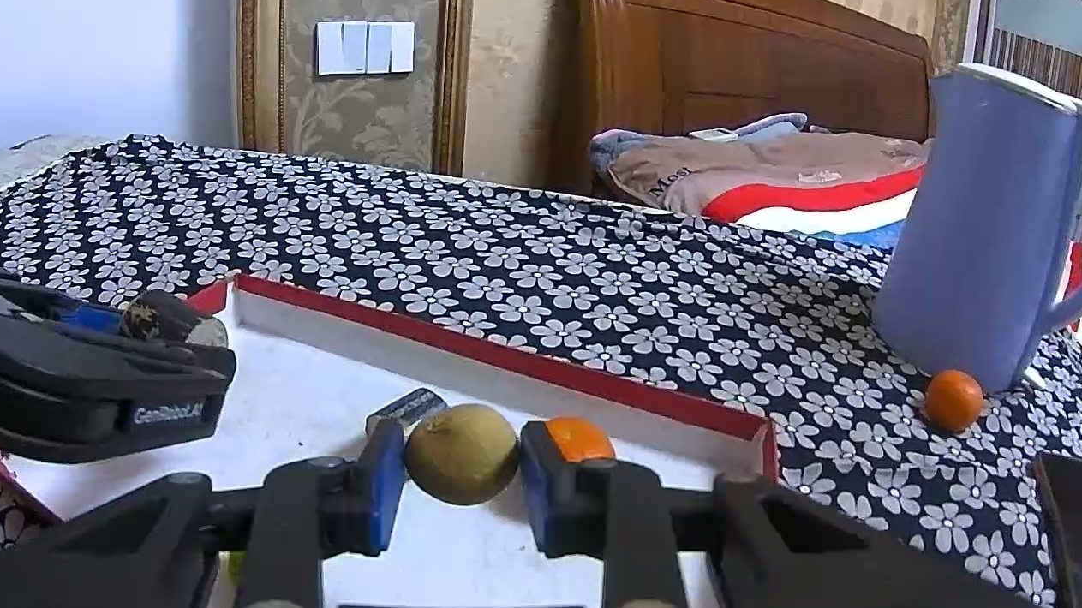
Operator: Which sits closer to the frame's right border: the brownish-yellow round fruit seen at (463, 453) or the tall blue jug?
[A] the tall blue jug [B] the brownish-yellow round fruit
Robot: [A]
Operator: Going by the picture, should the tall blue jug be shifted right or left to make it more off-centre?
[A] left [B] right
Robot: [B]
Operator: If the photo were flipped upside down, which of the brownish-yellow round fruit seen at (463, 453) or the tall blue jug would end up nearer the bottom edge?
[A] the brownish-yellow round fruit [B] the tall blue jug
Robot: [B]
Operator: If you ran a tape measure from the lens to each object, which of the brownish-yellow round fruit seen at (463, 453) or the tall blue jug would give the larger reading?
[A] the brownish-yellow round fruit [B] the tall blue jug
Robot: [B]
Operator: Would the camera flash's light be weaker by the time it reached the brownish-yellow round fruit seen at (463, 453) than at the tall blue jug?
[A] no [B] yes
Robot: [A]
